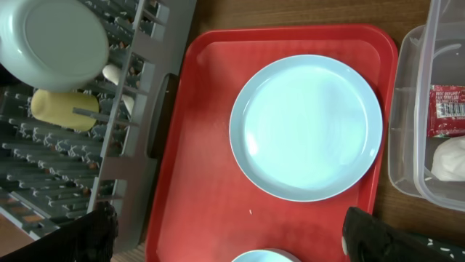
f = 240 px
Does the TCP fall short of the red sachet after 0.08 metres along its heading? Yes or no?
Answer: Yes.
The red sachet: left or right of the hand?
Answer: right
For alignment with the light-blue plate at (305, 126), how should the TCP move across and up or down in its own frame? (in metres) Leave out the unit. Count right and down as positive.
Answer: [+0.096, +0.052]
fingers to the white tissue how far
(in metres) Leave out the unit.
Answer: 0.236
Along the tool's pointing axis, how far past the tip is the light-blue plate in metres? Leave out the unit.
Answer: 0.209
